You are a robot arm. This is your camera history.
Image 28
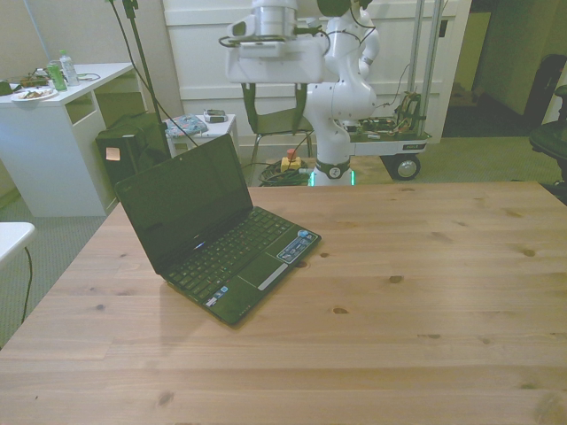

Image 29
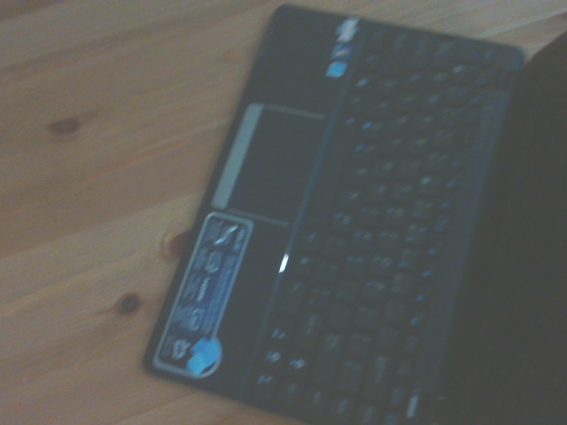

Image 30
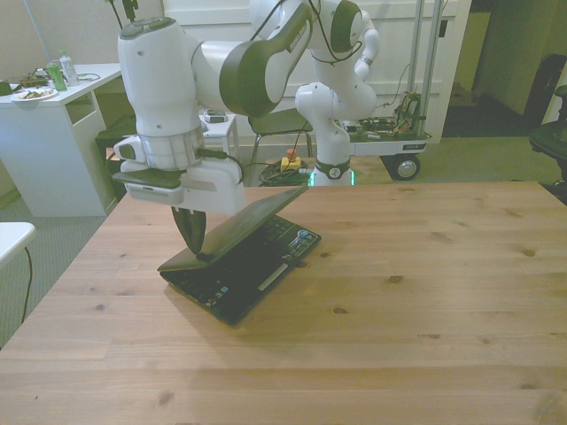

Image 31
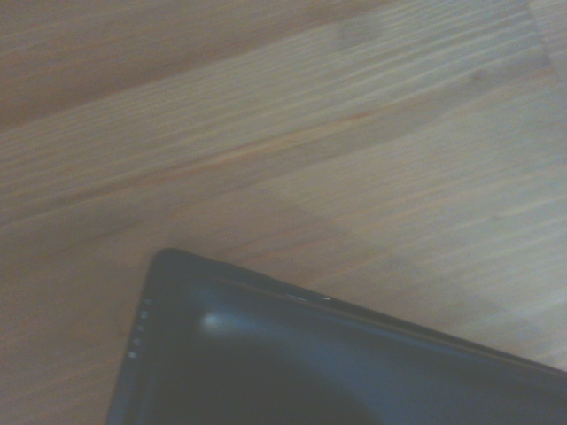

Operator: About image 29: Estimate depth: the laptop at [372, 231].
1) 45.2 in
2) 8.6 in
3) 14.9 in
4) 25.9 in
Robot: 3
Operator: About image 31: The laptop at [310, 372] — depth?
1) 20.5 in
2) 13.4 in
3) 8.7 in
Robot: 3
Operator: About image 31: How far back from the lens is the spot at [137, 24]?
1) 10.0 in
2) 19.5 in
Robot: 1
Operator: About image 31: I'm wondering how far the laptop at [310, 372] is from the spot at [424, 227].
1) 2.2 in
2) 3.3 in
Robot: 2
